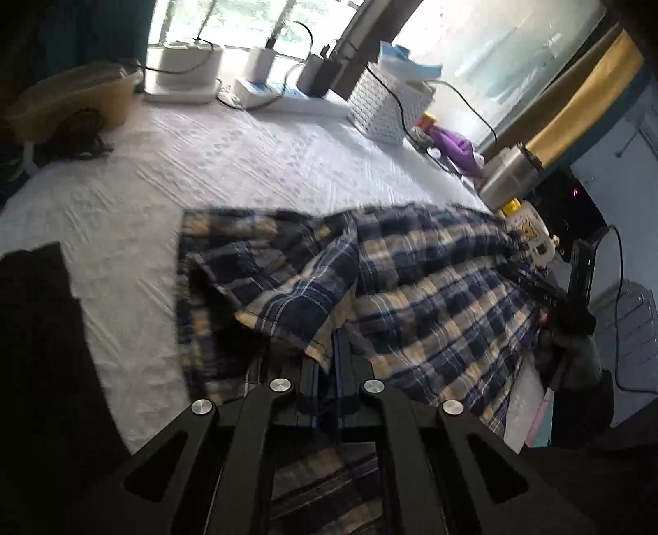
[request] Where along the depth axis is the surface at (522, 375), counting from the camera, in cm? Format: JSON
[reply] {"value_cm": 24.5}
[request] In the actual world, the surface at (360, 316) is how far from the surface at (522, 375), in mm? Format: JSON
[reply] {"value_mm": 282}
